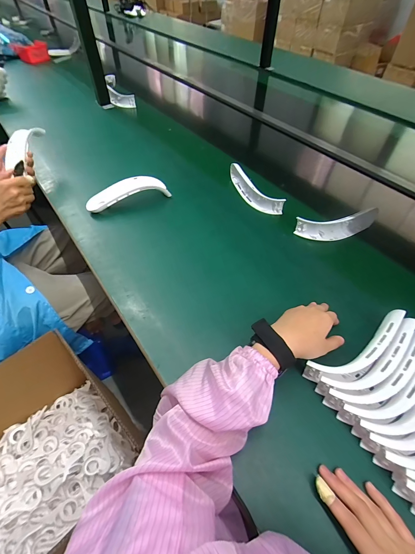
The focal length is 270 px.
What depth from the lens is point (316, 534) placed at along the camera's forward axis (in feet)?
0.98

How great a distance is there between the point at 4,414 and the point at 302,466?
804 millimetres

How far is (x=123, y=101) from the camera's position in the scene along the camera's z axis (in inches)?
42.73

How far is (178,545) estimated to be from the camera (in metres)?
0.20

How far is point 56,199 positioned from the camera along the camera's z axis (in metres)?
0.69

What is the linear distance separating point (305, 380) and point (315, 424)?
0.06 metres

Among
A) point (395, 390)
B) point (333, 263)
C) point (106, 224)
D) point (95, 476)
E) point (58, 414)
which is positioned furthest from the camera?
point (58, 414)

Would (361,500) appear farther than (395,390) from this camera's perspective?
No

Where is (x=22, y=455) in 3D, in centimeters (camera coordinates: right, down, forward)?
(-49.8, 47.8, 71.1)

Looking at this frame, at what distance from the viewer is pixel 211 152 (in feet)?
2.85

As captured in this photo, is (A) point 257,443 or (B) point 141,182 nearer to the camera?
(A) point 257,443

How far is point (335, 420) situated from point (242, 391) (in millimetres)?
170

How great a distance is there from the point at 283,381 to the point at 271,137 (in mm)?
1610

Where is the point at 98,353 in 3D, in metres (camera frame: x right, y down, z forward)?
(-0.443, 0.309, 1.073)

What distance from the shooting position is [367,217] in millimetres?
613

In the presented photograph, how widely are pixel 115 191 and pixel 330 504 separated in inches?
26.84

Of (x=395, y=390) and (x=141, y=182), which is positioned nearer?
(x=395, y=390)

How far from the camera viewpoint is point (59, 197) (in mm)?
699

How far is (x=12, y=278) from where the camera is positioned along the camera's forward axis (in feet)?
2.31

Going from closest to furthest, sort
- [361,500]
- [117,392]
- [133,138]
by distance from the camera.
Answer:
1. [361,500]
2. [133,138]
3. [117,392]

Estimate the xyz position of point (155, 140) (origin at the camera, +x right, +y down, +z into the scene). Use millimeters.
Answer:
(-180, -471, 914)

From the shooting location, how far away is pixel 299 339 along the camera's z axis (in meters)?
0.36

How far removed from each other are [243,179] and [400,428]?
59.4cm
